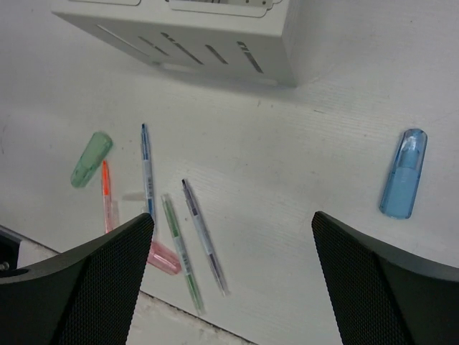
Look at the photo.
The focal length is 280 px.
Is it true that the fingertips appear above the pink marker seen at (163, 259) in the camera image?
yes
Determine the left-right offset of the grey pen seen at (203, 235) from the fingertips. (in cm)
3.6 cm to the left
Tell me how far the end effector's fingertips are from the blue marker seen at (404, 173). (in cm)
roughly 19.5 cm
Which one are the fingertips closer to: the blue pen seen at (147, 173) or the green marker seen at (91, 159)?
the blue pen
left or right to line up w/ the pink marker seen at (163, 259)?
left
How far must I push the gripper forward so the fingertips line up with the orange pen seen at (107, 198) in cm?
roughly 13.4 cm
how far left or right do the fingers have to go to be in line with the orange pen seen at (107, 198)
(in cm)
16.8 cm to the left
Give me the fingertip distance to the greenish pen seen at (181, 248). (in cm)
roughly 21.4 cm
